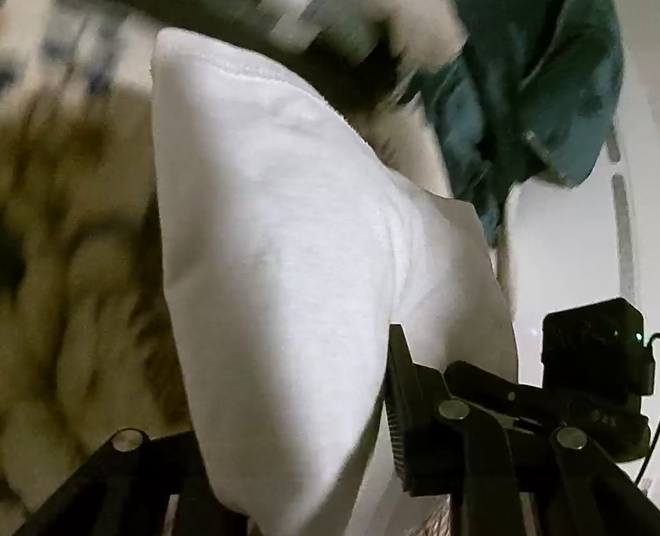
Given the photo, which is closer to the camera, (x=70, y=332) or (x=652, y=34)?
(x=70, y=332)

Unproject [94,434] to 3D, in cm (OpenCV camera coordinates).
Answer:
(-13.6, 10.0, 18.1)

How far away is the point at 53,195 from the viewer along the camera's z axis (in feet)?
0.573

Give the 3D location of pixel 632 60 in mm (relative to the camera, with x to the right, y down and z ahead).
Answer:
(899, -591, 768)

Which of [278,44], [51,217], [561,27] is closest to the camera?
[51,217]

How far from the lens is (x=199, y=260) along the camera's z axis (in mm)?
92

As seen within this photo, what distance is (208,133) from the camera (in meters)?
0.097

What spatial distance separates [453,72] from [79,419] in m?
0.597

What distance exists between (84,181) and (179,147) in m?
0.138

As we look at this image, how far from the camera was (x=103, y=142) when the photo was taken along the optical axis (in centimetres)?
19.7

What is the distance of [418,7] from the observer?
25.1 centimetres

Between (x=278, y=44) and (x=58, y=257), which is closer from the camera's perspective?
(x=58, y=257)

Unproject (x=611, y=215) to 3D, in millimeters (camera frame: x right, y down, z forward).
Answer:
(696, -114, 777)

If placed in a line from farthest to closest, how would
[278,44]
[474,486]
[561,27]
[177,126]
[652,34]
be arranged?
[652,34] → [561,27] → [278,44] → [177,126] → [474,486]

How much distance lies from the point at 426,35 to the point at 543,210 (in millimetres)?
755

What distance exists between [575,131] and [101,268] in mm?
835

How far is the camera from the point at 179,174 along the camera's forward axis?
97mm

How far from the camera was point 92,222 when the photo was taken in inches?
7.66

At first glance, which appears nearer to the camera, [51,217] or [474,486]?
[474,486]

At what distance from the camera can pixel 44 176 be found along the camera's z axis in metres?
0.170

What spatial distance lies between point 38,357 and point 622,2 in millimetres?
1574

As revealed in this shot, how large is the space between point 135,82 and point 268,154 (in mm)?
180

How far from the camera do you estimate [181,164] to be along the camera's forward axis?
97 millimetres
